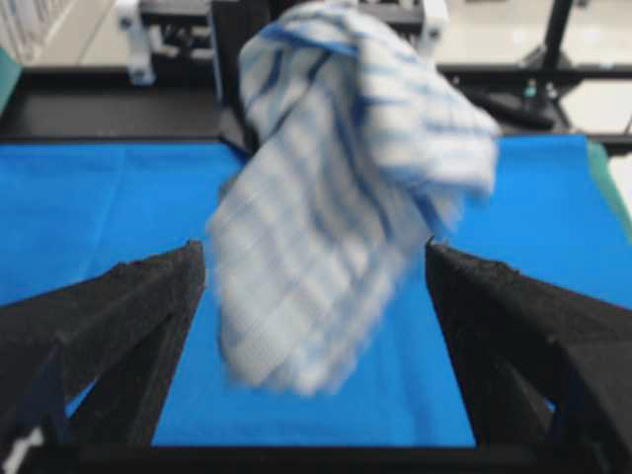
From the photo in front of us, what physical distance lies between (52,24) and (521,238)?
2.346m

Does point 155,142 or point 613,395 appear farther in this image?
point 155,142

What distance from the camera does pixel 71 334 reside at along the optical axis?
0.097 m

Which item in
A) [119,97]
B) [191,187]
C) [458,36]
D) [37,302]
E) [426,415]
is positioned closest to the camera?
[37,302]

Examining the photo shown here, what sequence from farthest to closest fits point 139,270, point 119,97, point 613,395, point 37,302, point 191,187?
point 119,97 → point 191,187 → point 139,270 → point 37,302 → point 613,395

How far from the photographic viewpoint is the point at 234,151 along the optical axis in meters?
0.699

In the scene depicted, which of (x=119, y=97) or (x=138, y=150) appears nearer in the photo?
(x=138, y=150)

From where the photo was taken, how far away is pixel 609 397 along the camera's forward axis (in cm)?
8.7

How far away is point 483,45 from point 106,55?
1.653m

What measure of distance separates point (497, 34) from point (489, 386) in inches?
122.19

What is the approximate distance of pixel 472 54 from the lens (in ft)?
9.049

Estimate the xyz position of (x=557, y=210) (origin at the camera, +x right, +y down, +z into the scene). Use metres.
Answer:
(0.253, -0.022, 0.628)

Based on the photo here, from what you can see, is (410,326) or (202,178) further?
(202,178)

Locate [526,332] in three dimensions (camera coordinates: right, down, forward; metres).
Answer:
(0.035, 0.016, 0.100)

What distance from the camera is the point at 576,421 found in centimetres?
8.8

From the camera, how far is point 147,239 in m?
0.597

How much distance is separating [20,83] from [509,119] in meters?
0.646

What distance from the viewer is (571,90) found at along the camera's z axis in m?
0.843

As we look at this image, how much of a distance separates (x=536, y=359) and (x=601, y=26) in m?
3.489

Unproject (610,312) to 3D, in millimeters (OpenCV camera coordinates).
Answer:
(51, 13, 105)

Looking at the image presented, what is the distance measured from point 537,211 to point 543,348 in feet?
1.866

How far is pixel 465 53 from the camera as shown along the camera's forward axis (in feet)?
9.050

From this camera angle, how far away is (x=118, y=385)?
5.21 inches
